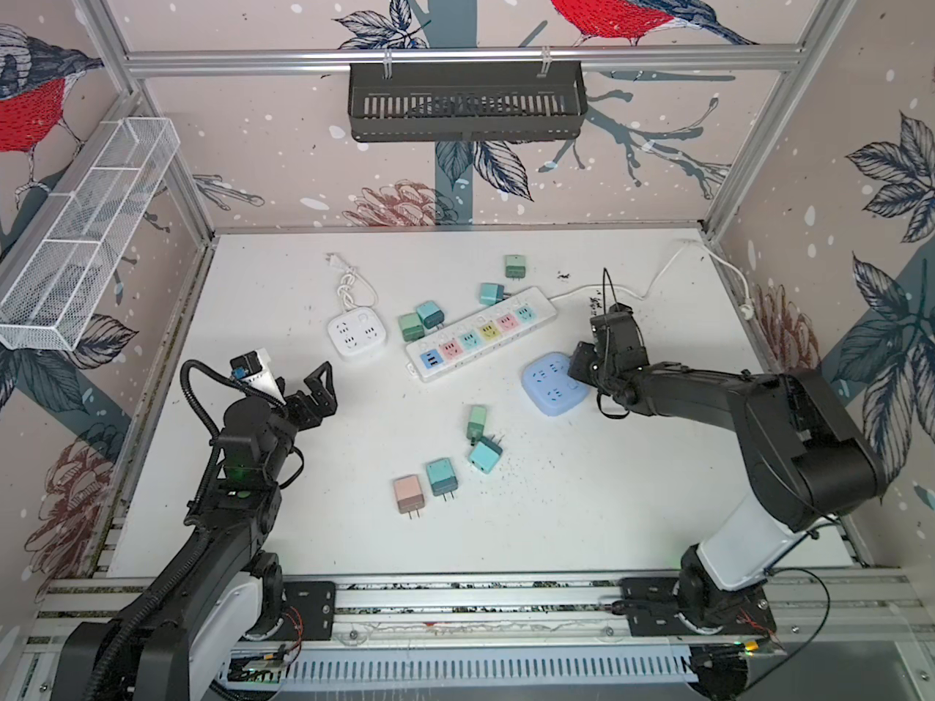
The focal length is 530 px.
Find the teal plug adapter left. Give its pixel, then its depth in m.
(431, 316), 1.055 m
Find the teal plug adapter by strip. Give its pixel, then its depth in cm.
(489, 294), 109.0 cm
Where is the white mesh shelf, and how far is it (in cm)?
(34, 314), 70.1 cm
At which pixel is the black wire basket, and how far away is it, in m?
(407, 105), 1.079 m
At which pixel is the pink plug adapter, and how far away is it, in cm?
(409, 496), 83.3 cm
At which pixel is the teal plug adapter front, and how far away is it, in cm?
(444, 481), 84.2 cm
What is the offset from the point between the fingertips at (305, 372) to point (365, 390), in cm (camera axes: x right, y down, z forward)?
8.4, 5.3, 11.1
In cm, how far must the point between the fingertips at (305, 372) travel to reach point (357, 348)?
15.5
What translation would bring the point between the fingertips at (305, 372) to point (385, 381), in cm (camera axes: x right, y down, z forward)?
11.9, 3.9, 12.1
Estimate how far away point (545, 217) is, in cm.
125.8
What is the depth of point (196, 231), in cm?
124.3
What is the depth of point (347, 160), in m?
1.156
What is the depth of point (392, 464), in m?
0.883
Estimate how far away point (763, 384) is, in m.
0.525
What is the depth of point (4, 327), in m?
0.640
